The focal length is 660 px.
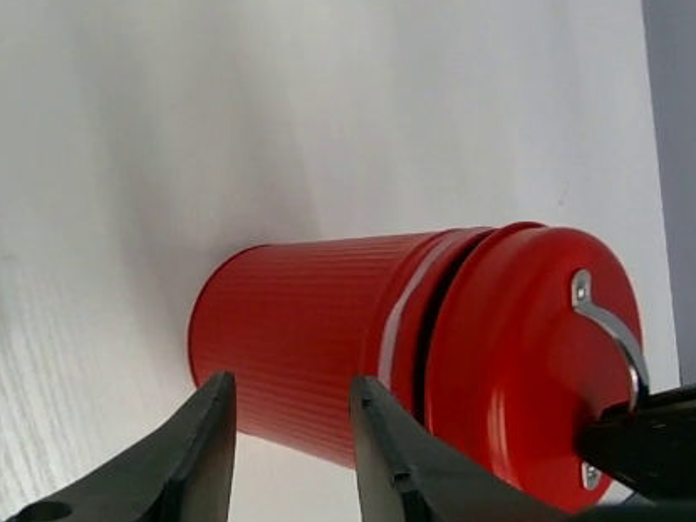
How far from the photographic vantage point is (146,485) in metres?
0.080

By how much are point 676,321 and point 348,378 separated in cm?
65.1

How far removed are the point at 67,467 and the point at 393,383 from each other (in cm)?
16.5

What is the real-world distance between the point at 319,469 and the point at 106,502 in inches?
12.52

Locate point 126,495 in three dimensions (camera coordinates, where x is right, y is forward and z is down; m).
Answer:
(-0.027, 0.076, 0.029)

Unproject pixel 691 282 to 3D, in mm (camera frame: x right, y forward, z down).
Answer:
(378, 741, 25)

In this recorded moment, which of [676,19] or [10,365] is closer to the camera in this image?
[10,365]

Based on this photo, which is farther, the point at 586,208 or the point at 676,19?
the point at 676,19

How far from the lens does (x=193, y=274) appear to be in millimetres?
327

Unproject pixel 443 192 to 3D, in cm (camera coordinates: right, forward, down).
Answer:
(6.4, 45.3, -4.6)

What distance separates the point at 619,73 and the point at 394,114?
0.975 ft

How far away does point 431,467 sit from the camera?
0.299ft

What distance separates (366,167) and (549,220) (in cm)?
20.1

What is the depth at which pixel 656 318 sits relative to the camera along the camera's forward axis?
663mm

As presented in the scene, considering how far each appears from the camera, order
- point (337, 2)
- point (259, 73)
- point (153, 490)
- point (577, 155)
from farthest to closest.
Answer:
point (577, 155), point (337, 2), point (259, 73), point (153, 490)

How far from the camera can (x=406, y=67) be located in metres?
0.431

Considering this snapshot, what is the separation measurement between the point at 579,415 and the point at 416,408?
5.6 centimetres

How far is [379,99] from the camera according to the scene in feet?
1.360

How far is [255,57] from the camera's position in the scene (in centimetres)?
35.4

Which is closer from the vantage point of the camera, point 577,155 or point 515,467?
point 515,467

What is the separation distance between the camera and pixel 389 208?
0.419 meters

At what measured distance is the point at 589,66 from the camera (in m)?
0.580

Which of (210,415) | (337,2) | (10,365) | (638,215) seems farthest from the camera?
(638,215)
